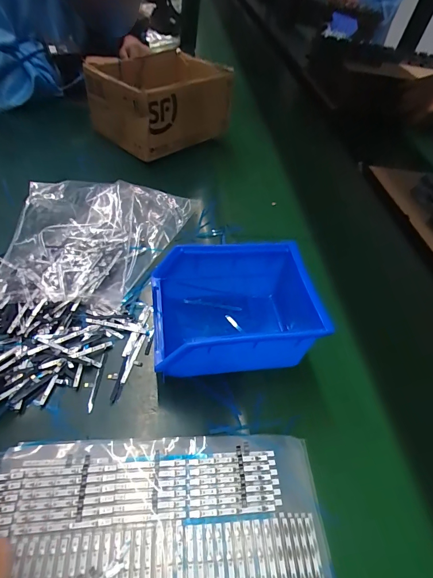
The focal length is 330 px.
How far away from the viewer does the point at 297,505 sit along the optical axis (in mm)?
241

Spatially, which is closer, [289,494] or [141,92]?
[289,494]

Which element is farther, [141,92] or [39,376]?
[141,92]

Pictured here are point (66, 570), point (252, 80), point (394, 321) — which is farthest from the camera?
point (252, 80)

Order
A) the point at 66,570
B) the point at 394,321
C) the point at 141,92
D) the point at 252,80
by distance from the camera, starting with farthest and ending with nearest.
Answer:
the point at 252,80
the point at 394,321
the point at 141,92
the point at 66,570

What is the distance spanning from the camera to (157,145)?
51.9 centimetres

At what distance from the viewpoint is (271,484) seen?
243 millimetres

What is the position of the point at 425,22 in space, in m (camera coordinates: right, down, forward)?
(0.650, -0.830, 1.027)

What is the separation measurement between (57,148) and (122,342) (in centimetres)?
51.5

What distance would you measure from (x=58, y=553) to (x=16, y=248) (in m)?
0.278

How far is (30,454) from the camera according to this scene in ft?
0.795

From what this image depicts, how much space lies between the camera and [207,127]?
0.565 m

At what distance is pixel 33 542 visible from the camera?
20.8 cm

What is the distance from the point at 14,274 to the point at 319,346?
46.5 centimetres

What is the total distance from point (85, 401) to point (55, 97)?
62.3cm

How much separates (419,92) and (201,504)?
0.966 meters

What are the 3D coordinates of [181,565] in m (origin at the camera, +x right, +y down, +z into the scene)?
(-0.022, 0.175, 0.209)

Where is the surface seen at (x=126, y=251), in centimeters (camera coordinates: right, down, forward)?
(-10.4, -4.3, 38.0)

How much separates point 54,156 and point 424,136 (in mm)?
871

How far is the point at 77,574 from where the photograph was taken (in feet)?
0.655

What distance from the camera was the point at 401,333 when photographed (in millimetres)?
524

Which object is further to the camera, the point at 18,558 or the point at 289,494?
the point at 289,494

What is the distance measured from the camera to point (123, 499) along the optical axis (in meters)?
0.228
